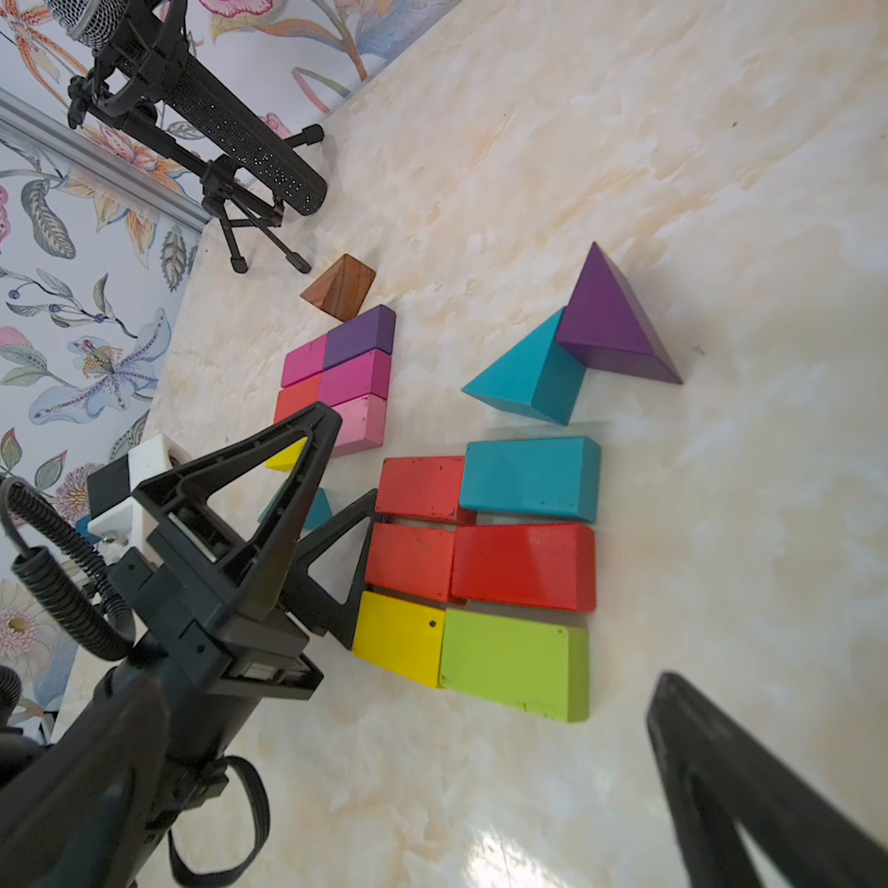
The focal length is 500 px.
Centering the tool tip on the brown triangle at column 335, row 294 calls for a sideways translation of 5.4 cm left.
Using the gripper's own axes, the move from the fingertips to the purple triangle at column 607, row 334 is 7.4 cm right, 3.3 cm up and 11.9 cm forward.
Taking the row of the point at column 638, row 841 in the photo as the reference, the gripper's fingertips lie above it.
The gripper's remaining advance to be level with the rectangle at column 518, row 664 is 7.0 cm.
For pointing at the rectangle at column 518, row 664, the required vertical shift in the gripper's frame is down.
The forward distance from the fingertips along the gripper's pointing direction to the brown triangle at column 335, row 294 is 29.8 cm.
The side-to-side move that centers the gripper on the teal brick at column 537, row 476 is 5.3 cm right.
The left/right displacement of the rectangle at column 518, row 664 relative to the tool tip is 4.2 cm right.
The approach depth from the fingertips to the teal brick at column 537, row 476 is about 11.4 cm.
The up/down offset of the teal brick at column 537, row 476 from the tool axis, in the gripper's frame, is 2.1 cm down.
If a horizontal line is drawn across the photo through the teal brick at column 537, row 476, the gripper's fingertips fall below it.
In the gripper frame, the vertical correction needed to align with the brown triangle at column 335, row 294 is 0.7 cm up.
